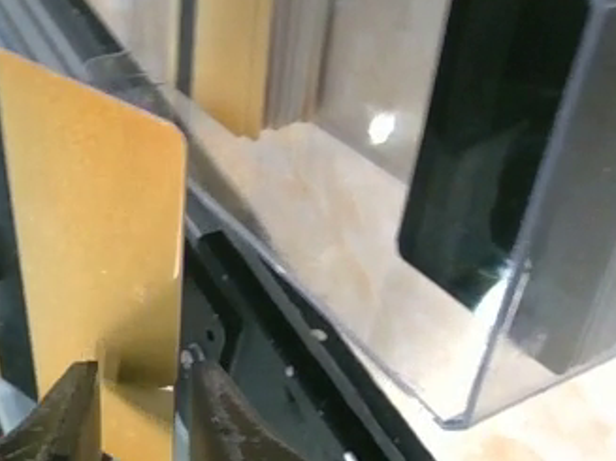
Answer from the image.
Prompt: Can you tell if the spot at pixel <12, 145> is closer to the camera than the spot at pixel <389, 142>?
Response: yes

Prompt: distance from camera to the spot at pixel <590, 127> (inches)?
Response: 5.5

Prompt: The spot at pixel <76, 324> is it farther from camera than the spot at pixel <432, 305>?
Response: no

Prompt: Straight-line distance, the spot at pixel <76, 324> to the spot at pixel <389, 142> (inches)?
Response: 5.7

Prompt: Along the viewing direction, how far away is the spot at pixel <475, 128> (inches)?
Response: 7.5

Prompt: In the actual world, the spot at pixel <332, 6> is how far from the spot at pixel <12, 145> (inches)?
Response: 6.3

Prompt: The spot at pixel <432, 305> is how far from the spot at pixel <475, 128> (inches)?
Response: 3.5

